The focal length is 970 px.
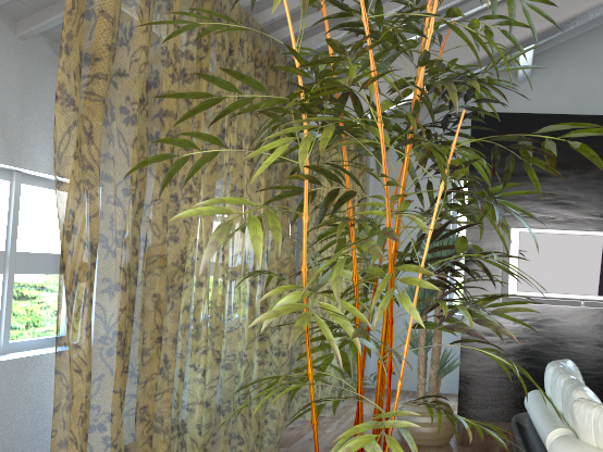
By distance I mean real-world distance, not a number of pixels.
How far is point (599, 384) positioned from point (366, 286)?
5.67m

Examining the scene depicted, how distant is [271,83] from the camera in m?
13.1

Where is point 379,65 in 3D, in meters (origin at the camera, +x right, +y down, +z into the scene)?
(0.19, -0.40, 2.37)

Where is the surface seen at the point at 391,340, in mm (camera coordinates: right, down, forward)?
(235, 299, 2512)

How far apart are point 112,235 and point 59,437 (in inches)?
124

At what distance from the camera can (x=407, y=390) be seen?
9.80 metres

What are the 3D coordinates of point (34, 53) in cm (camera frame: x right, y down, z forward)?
(-132, -85, 486)

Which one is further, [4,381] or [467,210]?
[4,381]

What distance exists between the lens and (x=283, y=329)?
12.8 meters

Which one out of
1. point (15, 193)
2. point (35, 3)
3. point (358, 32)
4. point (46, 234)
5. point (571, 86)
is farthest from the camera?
point (571, 86)

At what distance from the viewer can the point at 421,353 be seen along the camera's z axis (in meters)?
6.89

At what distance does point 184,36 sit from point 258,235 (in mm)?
5866

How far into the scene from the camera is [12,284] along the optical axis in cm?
502

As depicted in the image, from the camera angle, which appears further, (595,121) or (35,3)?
(595,121)

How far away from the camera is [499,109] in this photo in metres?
9.76

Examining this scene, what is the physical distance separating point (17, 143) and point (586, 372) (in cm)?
509

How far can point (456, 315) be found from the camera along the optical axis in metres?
9.75

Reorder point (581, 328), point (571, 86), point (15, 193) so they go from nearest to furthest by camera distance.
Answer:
1. point (15, 193)
2. point (581, 328)
3. point (571, 86)

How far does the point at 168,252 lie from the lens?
10068 mm

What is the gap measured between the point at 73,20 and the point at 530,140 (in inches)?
378

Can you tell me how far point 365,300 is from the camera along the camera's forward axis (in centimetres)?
290

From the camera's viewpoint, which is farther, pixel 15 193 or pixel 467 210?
pixel 15 193

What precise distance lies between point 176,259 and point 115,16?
9.35 ft
